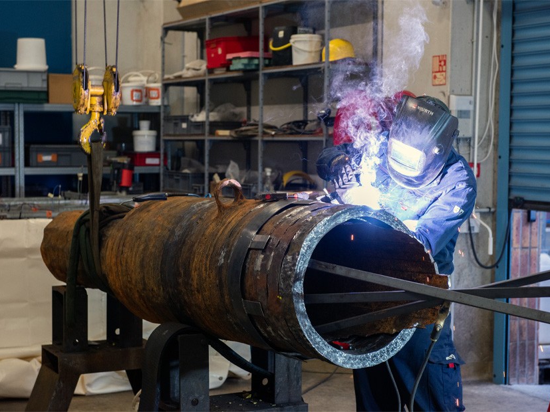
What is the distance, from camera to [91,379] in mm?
4599

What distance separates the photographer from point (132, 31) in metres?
8.94

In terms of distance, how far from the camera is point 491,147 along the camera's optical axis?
4.97 metres

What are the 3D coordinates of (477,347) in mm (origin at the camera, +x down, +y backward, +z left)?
(952, -5084, -1361)

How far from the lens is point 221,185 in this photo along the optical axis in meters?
1.97

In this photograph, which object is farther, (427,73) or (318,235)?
(427,73)

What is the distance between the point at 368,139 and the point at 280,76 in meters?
3.31

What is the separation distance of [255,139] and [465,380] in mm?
2555

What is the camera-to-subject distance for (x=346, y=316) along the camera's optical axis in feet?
6.94

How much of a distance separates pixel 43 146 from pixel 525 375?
485 cm

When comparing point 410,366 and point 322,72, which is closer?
point 410,366

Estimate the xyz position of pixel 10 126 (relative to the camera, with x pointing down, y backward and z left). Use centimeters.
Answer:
(-76, -719, 254)

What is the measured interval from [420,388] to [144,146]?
536 cm

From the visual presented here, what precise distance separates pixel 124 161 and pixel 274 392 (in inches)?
222

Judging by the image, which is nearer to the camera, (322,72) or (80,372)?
(80,372)

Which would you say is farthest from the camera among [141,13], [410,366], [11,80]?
[141,13]

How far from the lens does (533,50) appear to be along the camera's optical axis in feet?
15.5

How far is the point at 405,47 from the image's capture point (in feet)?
16.9

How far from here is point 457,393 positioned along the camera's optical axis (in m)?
3.04

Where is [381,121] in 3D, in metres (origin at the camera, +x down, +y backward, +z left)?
(-0.38, -3.39, -0.48)

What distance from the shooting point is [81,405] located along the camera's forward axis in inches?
175

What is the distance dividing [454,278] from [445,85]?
1.26m

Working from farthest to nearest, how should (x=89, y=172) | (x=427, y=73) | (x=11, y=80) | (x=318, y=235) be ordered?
(x=11, y=80)
(x=427, y=73)
(x=89, y=172)
(x=318, y=235)
